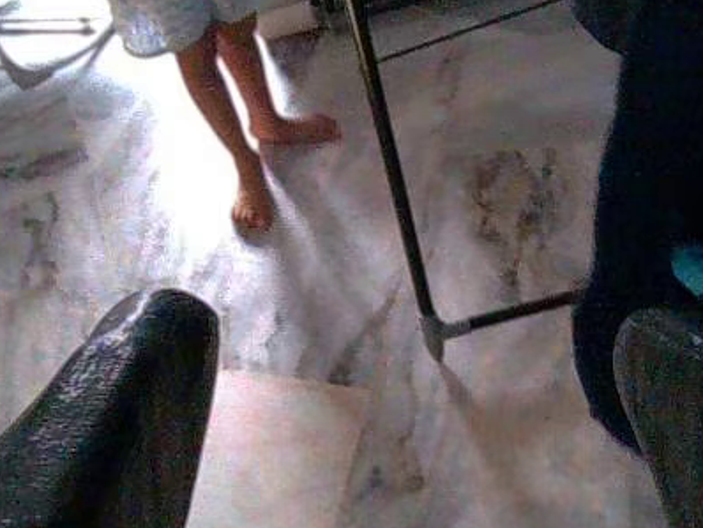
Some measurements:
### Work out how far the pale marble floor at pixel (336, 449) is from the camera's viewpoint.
84.1 cm

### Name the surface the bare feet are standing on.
A marble-look floor

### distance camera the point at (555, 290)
92.2 cm

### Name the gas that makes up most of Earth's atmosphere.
Nitrogen

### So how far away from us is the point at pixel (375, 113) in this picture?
74.1 cm

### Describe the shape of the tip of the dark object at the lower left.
Its tip is blunt and rounded.

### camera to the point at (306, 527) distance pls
78.9 cm

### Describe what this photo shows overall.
The camera looks down at a pale, veined floor lit by bright light from the upper left. A barefoot person stands near the top, seen only from about the knees down, beside a dark metal frame. Two dark, rounded gripper fingers reach in from the lower corners, and a large dark shape fills the right side.

